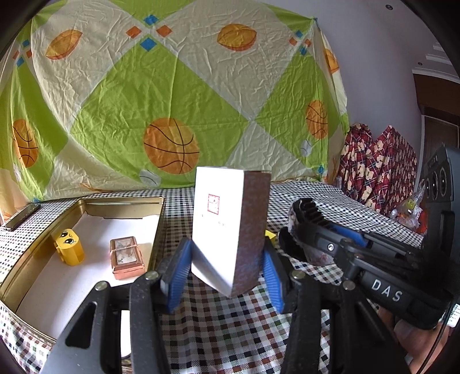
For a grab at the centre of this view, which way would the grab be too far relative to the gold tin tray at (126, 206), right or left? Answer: right
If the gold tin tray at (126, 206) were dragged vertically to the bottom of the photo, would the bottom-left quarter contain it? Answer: yes
